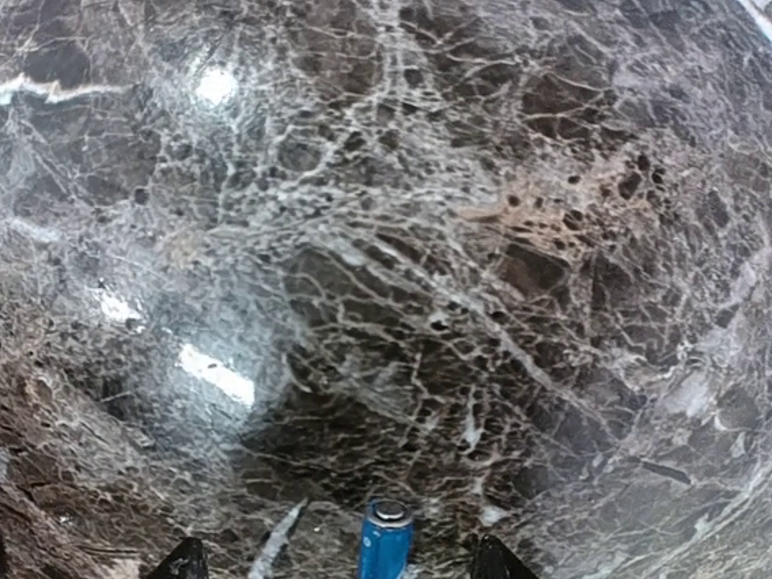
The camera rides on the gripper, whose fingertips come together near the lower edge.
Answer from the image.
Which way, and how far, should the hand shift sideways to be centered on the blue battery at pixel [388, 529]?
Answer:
1.0 cm to the right
